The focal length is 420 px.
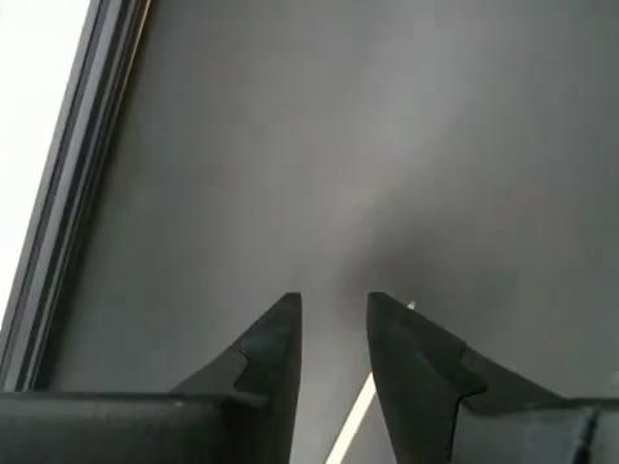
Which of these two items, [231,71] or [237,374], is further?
[231,71]

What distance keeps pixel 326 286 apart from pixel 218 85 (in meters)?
0.129

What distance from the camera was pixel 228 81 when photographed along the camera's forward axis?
23.5cm

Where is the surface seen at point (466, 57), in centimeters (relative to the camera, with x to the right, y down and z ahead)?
(7.8, -8.8, 21.2)

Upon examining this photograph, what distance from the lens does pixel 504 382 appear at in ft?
0.204

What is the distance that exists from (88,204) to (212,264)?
3.48 inches

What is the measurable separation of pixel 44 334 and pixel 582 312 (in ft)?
0.966

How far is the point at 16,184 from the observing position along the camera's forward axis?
0.854 feet

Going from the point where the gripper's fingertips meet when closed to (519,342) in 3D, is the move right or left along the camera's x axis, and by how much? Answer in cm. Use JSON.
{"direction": "right", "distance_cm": 9.5}

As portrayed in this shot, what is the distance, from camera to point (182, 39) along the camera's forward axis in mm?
242

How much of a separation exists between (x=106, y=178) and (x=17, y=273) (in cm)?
8.1

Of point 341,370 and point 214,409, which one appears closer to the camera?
point 214,409

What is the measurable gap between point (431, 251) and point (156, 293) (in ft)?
0.508

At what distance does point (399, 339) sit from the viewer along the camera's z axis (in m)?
0.080

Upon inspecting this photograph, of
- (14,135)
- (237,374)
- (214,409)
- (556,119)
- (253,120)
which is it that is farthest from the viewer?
(14,135)

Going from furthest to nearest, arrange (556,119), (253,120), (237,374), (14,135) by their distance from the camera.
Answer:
1. (14,135)
2. (253,120)
3. (556,119)
4. (237,374)

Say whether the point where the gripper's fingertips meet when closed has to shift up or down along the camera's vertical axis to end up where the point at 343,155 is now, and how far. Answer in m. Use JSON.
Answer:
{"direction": "up", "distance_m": 0.061}

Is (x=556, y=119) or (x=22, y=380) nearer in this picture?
(x=556, y=119)

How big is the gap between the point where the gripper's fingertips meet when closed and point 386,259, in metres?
0.112

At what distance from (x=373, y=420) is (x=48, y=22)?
1.014ft

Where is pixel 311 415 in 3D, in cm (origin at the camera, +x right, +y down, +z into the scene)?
(0.1, 9.8, 22.0)

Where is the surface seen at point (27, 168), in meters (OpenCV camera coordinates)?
(-0.179, -0.041, 0.257)

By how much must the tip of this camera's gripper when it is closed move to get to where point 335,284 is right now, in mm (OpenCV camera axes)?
(8, 7, 111)

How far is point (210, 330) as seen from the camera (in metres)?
0.233

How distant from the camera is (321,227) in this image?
22.3 cm

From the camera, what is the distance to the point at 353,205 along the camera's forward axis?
0.722 feet

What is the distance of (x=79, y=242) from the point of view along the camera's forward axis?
0.818ft
